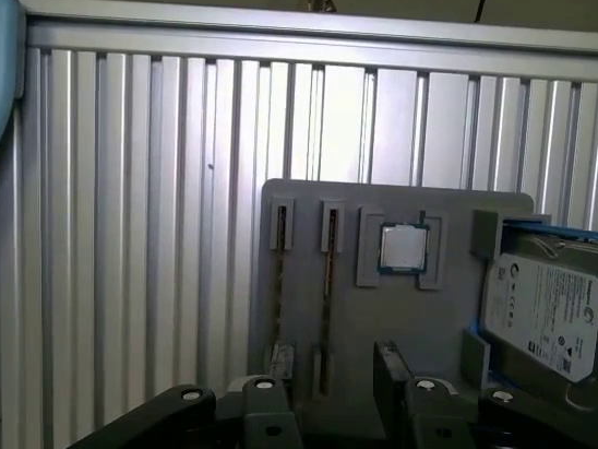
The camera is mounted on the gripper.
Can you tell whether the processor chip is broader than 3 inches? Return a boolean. false
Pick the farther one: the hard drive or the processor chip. processor chip
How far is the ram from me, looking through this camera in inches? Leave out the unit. 12.6
